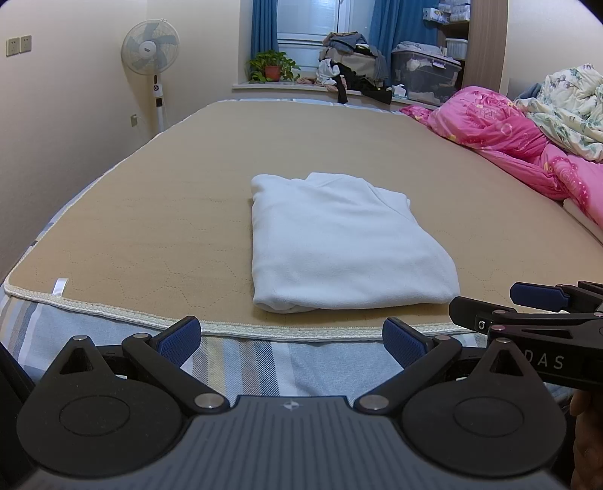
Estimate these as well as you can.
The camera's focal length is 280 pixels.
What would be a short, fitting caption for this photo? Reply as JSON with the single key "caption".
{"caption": "A folded white garment on a bed, seen from behind a robotic gripper"}
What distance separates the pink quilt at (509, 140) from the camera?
Around 87.2 centimeters.
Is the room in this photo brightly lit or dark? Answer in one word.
Bright
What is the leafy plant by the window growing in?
The leafy plant is growing in a reddish pot.
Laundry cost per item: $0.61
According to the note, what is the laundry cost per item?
The laundry cost per item is $0.61.
